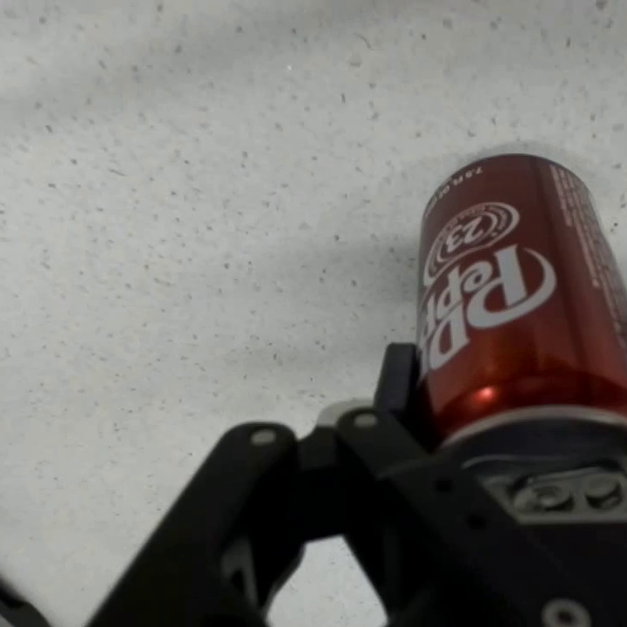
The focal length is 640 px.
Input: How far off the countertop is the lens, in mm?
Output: 202
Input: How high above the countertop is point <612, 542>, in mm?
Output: 148
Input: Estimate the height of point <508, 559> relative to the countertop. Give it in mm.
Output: 159
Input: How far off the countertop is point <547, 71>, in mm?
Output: 0
